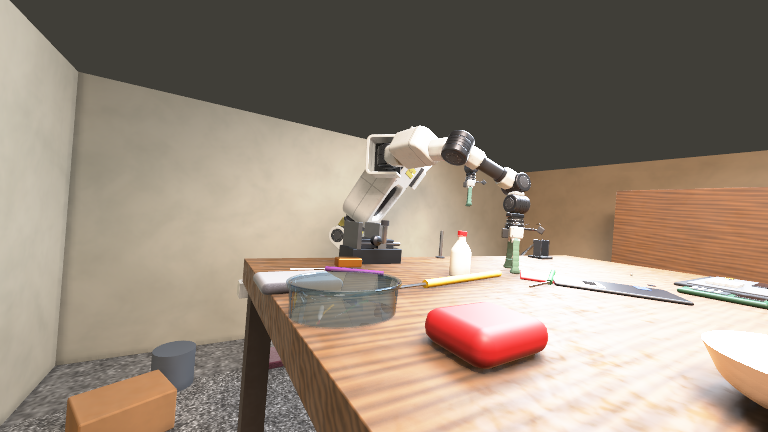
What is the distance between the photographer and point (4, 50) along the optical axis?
0.981 metres

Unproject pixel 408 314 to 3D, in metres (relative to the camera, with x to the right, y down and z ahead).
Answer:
(0.046, 0.183, 0.542)

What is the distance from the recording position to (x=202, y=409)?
50.89 inches

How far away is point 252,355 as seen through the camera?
91.0cm

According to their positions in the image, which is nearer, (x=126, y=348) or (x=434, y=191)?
(x=126, y=348)

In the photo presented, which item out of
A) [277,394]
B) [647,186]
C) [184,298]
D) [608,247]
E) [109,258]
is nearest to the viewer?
[277,394]

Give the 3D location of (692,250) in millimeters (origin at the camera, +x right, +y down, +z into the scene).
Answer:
(1966, 220, 1856)

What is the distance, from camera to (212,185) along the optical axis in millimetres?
1870

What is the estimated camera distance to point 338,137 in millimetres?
2309

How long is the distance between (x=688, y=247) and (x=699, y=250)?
0.051m

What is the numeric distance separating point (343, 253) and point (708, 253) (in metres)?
2.270

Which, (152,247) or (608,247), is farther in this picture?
(608,247)

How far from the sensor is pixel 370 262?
1057 mm

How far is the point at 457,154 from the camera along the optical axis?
1066mm

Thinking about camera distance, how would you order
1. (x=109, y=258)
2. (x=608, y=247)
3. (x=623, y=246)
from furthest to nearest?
(x=608, y=247) → (x=623, y=246) → (x=109, y=258)

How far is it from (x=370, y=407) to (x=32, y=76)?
5.836 feet

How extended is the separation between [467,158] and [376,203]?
1.906ft

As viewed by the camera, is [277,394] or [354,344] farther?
[277,394]

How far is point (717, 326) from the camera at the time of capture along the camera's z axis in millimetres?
620

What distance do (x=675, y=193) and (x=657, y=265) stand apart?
1.629ft

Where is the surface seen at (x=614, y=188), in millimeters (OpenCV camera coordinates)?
(2078, -248, 2625)

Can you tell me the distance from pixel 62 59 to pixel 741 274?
373.9cm

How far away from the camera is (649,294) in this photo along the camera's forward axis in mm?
851
